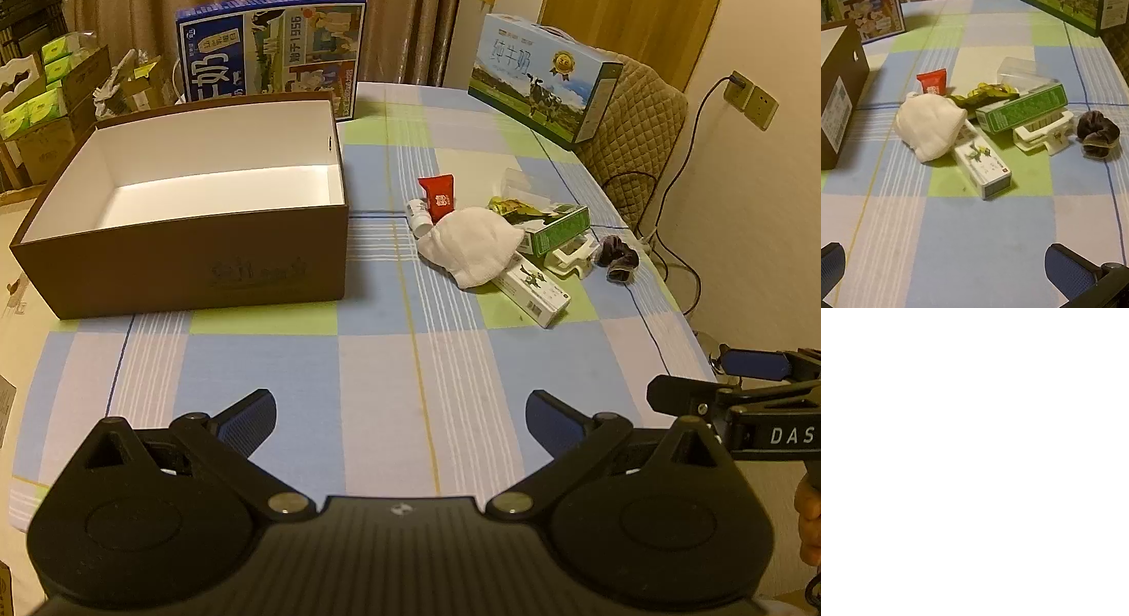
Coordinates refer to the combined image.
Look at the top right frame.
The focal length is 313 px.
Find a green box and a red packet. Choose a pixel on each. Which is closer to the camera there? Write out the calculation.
Green box: pixel (1023, 105), depth ≈ 37.7 cm
Red packet: pixel (932, 83), depth ≈ 46.4 cm
Compare the depths: 37.7 < 46.4
Answer: green box
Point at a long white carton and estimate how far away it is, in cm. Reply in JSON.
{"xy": [983, 170], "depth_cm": 34.7}
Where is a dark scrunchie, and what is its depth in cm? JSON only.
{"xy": [1097, 133], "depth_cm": 34.8}
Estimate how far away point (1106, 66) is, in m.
0.488
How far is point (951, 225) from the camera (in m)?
0.337
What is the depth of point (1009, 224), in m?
0.327
